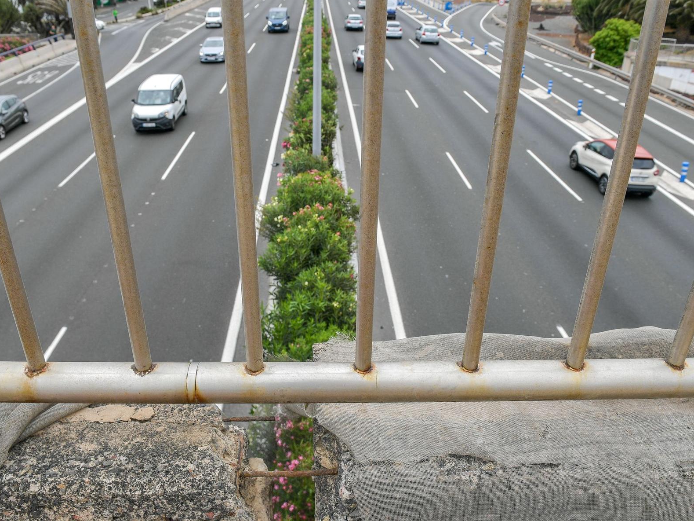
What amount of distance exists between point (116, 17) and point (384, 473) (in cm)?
5799

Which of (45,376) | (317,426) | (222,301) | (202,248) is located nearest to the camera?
(45,376)

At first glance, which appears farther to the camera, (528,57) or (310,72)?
(528,57)

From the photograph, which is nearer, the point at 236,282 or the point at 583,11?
the point at 236,282

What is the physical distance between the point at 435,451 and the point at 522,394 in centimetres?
53

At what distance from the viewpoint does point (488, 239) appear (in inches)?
71.2

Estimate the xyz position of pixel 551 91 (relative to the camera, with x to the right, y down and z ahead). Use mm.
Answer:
(10766, -8887, 31272)

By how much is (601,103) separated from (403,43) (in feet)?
57.6

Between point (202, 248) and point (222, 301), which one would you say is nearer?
point (222, 301)

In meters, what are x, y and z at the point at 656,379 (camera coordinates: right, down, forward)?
(1.07, 0.41, 2.05)

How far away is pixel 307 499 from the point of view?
5492 mm

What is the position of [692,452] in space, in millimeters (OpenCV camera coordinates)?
(1421, 792, 2432)

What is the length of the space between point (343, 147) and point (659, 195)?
36.0 feet

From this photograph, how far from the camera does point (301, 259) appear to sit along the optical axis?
9.39 meters

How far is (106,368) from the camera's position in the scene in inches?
78.4

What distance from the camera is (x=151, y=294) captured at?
13.1 meters

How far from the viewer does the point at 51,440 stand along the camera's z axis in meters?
2.44

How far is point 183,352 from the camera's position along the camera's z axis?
36.8 feet

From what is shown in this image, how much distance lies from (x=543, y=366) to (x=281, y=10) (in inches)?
1893

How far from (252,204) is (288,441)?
5112mm

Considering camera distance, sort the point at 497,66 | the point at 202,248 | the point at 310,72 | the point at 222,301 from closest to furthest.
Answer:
the point at 222,301, the point at 202,248, the point at 310,72, the point at 497,66

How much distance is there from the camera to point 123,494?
2244mm

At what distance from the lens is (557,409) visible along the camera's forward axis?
2.63 meters
